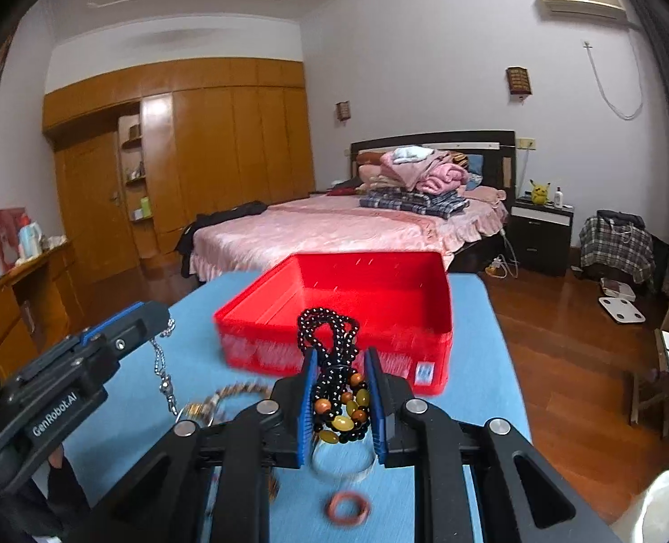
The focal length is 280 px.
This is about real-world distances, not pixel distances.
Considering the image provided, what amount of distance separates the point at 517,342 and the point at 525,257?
934 millimetres

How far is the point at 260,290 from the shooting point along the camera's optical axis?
0.37 m

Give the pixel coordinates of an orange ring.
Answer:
[347, 508]

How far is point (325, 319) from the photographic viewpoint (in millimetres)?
135

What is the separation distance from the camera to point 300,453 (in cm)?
6.2

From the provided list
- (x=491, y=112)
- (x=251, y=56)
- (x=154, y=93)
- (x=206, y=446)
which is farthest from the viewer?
(x=251, y=56)

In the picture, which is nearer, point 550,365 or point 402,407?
point 402,407

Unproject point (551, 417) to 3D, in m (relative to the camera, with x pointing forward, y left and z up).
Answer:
(0.580, -0.694, -0.458)

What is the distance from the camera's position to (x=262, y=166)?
3294 millimetres

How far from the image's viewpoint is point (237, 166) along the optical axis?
308.1 centimetres

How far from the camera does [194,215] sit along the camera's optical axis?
113.54 inches

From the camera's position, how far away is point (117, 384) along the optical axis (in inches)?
10.17

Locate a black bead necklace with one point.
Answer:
(330, 337)

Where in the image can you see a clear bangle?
[341, 465]

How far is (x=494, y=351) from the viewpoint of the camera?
0.859 ft

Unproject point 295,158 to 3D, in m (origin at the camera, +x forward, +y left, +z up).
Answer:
(3.573, 0.537, 1.574)

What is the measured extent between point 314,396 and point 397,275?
343 mm

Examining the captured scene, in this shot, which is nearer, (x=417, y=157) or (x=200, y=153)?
(x=417, y=157)

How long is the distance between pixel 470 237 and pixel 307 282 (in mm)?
1310

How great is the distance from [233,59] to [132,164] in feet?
5.94
